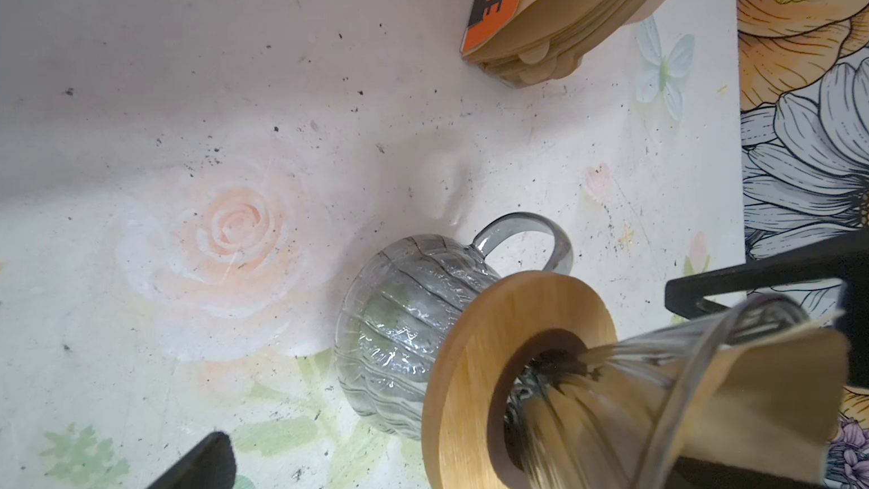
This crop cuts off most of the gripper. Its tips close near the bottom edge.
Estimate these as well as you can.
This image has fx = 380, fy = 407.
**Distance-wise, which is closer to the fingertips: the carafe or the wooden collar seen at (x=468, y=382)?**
The wooden collar.

